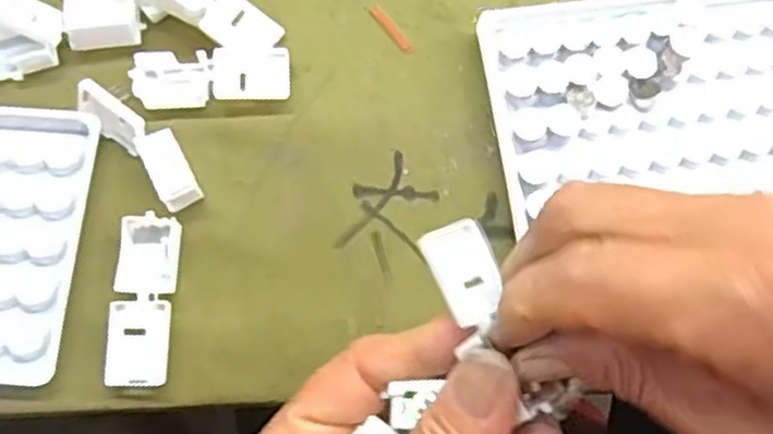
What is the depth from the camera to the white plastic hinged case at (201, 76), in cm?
29.0
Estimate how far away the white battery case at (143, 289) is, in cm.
26.3
